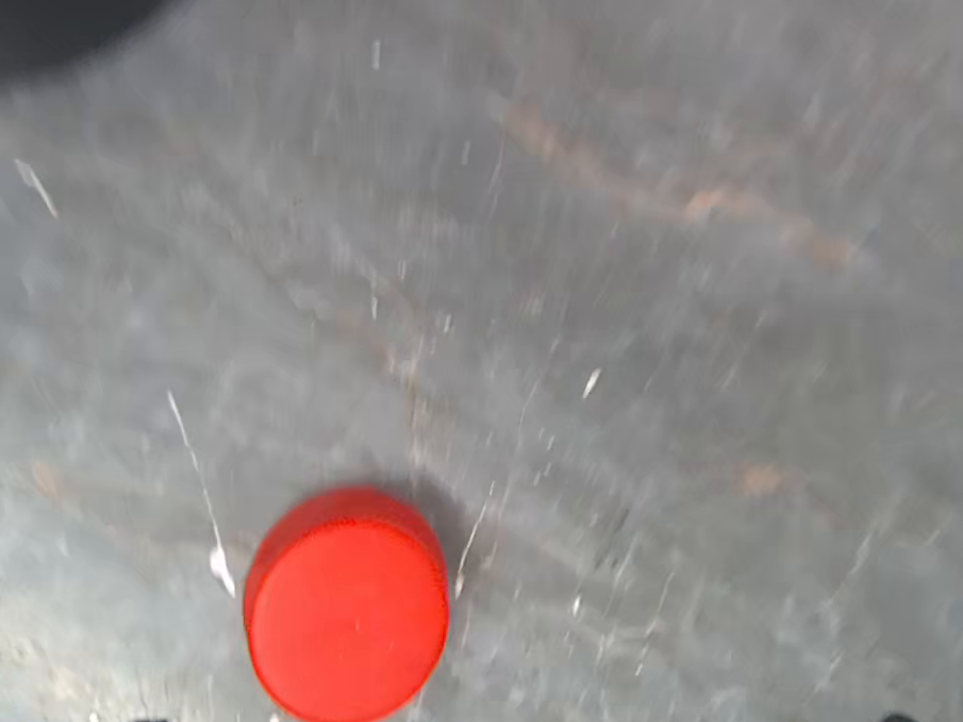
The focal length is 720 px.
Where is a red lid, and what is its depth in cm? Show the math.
Location: (345, 593)
Endpoints: (245, 620), (447, 596)
Apparent size = sqrt((447 - 245)^2 + (620 - 596)^2) = 203 px
Physical size: about 6.4 cm
Depth = focal length * physical size / apparent size = 720 * 6.4 / 203 = 22.7 cm
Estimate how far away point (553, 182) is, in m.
0.286
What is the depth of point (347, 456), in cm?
26.2
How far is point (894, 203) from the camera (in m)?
0.330
